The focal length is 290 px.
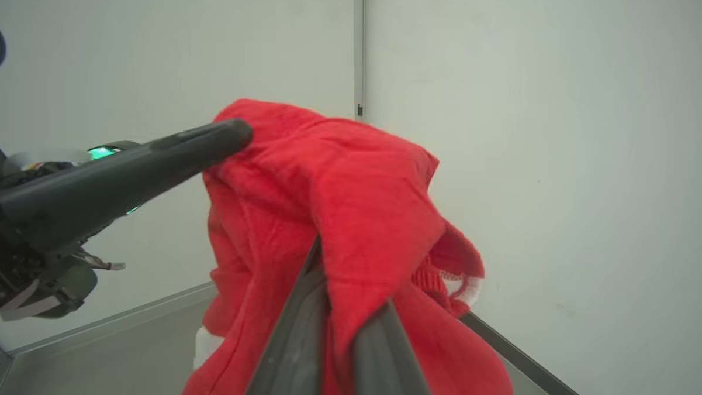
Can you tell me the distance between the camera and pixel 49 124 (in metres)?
0.52

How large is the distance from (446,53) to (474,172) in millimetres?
261

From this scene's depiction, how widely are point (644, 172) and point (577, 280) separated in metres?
0.20

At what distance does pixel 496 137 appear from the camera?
1.870 feet

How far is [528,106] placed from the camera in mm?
506

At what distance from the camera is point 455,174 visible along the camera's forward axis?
677 mm

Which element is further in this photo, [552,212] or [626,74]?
[552,212]

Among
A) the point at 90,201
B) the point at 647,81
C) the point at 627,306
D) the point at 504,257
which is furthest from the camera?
the point at 504,257

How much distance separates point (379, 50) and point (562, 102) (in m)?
0.51

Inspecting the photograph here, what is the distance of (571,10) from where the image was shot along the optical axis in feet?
1.37

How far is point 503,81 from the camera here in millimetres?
536

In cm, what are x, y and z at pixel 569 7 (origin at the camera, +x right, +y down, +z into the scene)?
(31.6, -27.6, 41.9)

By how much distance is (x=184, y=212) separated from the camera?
70.6cm

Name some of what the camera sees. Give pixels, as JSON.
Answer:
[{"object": "red fabric", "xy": [357, 189]}]

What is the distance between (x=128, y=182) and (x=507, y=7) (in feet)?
2.01

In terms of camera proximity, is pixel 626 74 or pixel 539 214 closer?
pixel 626 74

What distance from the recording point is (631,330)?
408 millimetres

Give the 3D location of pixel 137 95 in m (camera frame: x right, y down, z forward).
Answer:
(-0.439, -0.210, 0.599)
